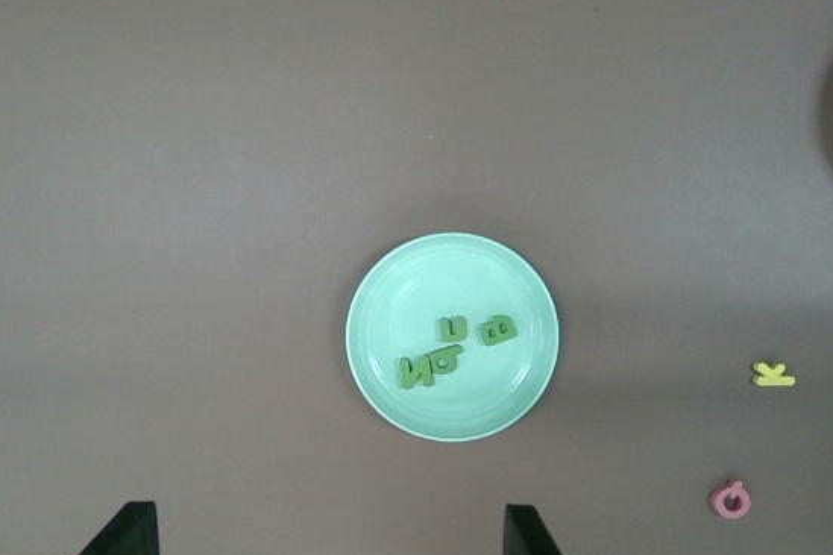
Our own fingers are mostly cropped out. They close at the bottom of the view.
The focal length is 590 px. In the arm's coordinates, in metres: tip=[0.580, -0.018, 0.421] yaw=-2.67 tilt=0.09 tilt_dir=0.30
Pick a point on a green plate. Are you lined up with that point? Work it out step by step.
Green plate: at (465, 393)
Spot straight below the gripper: (396, 347)
Offset right in the picture ≈ 0.068 m
Offset up in the picture ≈ -0.047 m
Picture right, in the arm's axes = (cos(yaw), sin(yaw)) = (cos(-2.67), sin(-2.67)) = (-0.891, -0.454)
Picture up, in the arm's axes = (-sin(yaw), cos(yaw)) = (0.454, -0.891)
Move = offset right × picture right + offset up × picture up = 0.068 × (-0.891, -0.454) + (-0.047) × (0.454, -0.891) = (-0.082, 0.011) m
New position = tip + move = (0.580, -0.018) + (-0.082, 0.011) = (0.498, -0.007) m
Length of the move = √((-0.082)² + 0.011²) = 0.083 m
Lined up (within 0.02 m)? 0.083 ≥ 0.02, so no
